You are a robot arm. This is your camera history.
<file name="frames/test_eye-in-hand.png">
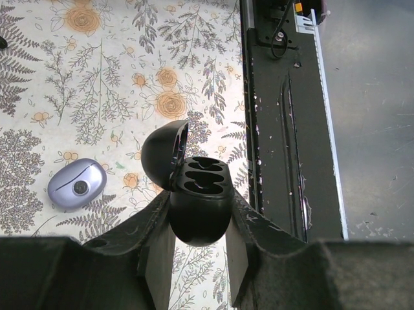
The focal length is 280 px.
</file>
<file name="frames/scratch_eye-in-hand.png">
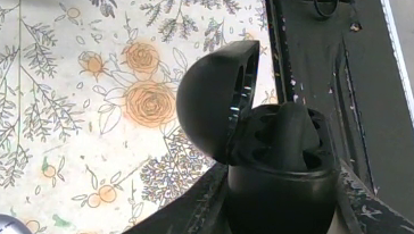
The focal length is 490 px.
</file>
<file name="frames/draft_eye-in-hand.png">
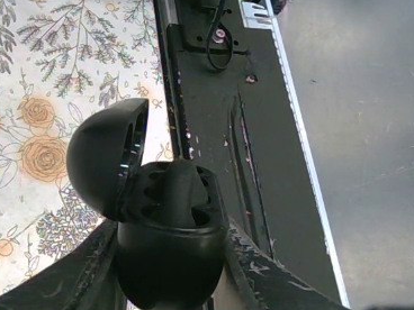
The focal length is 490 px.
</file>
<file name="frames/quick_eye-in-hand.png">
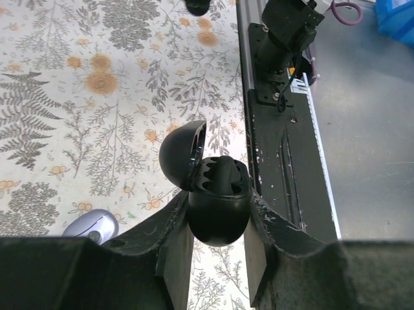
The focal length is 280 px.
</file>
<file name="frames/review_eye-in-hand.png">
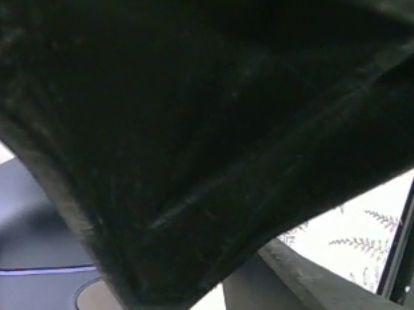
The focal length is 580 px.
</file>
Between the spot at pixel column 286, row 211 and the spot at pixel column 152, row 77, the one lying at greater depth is the spot at pixel column 286, row 211.
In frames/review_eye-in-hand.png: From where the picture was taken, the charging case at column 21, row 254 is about 0.12 metres away.
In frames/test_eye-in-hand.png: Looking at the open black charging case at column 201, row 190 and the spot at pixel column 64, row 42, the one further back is the spot at pixel column 64, row 42.
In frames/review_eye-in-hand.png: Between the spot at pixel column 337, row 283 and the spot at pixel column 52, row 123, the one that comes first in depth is the spot at pixel column 52, row 123.
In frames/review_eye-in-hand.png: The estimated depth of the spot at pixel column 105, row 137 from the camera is 0.07 metres.
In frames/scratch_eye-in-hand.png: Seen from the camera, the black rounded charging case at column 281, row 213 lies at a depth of 0.10 metres.
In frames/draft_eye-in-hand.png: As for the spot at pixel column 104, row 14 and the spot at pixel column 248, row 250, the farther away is the spot at pixel column 104, row 14.
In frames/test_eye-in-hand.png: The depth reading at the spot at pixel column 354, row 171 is 0.42 metres.
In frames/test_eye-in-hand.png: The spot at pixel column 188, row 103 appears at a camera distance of 0.39 metres.
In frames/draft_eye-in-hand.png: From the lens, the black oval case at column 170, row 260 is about 0.09 metres away.
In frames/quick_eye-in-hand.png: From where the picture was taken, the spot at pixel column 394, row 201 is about 0.47 metres away.
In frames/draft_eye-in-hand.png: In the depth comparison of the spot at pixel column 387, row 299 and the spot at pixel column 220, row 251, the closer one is the spot at pixel column 220, row 251.
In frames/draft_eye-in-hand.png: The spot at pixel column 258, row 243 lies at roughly 0.42 metres from the camera.
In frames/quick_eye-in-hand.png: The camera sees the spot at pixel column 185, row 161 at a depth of 0.10 metres.
